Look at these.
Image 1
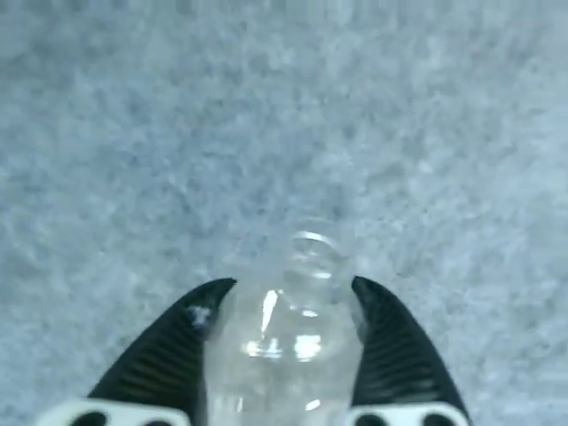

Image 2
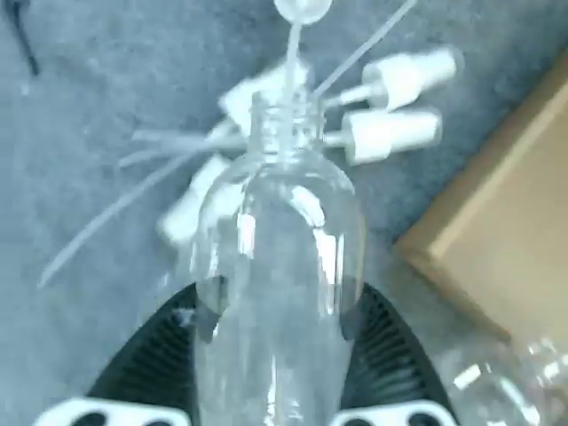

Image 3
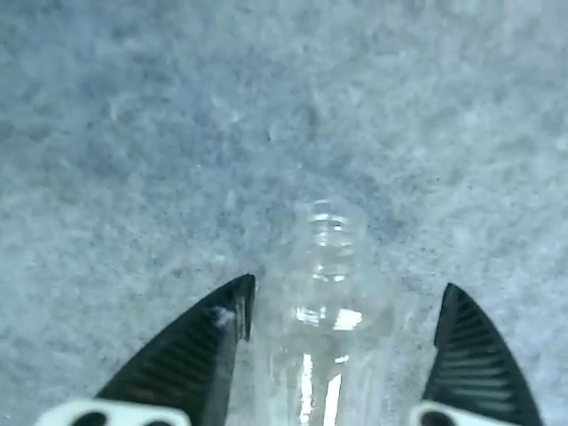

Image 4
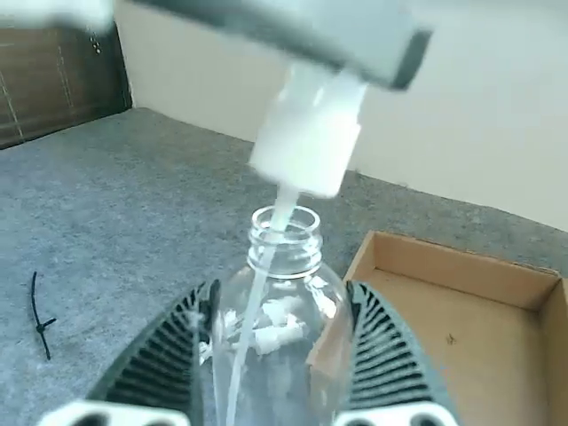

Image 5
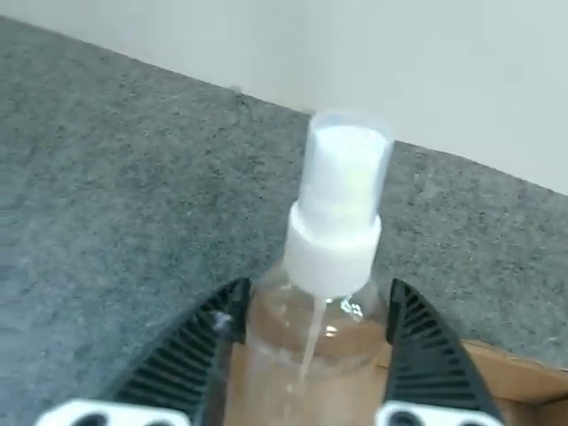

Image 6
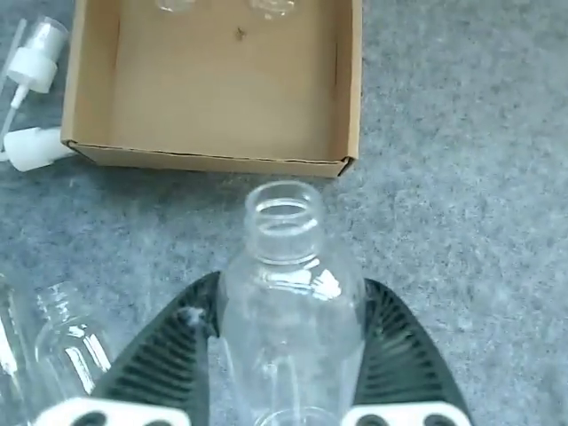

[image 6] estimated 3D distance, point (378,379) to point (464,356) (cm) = 18.0
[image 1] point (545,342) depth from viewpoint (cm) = 13.5
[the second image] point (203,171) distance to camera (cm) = 18.3
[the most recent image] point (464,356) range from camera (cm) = 23.8
